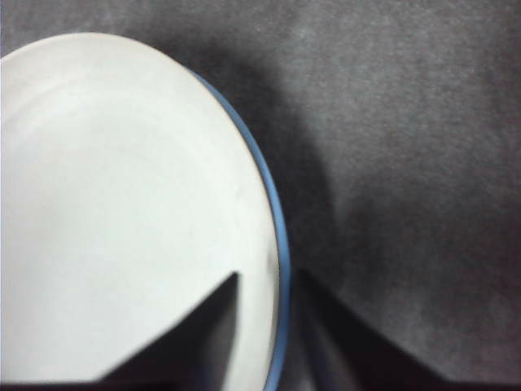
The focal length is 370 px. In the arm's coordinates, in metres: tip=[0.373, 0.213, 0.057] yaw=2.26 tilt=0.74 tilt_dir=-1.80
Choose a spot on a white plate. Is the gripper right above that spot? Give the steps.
White plate: pixel (136, 199)
Where the gripper would land: (269, 282)
Gap right in the picture ≈ -0.070 m
Gap up in the picture ≈ 0.034 m
Picture right, in the arm's axes = (cos(yaw), sin(yaw)) = (cos(2.26), sin(2.26)) = (-0.636, 0.772)
Picture up, in the arm's axes = (-sin(yaw), cos(yaw)) = (-0.772, -0.636)
Move = gap right × picture right + gap up × picture up = -0.070 × (-0.636, 0.772) + 0.034 × (-0.772, -0.636) = (0.018, -0.076) m
Goal = tip + move = (0.373, 0.213) + (0.018, -0.076) = (0.391, 0.137) m
Distance to move = √(0.018² + (-0.076)²) = 0.078 m
Lined up (within 0.02 m)? 0.078 ≥ 0.02, so no
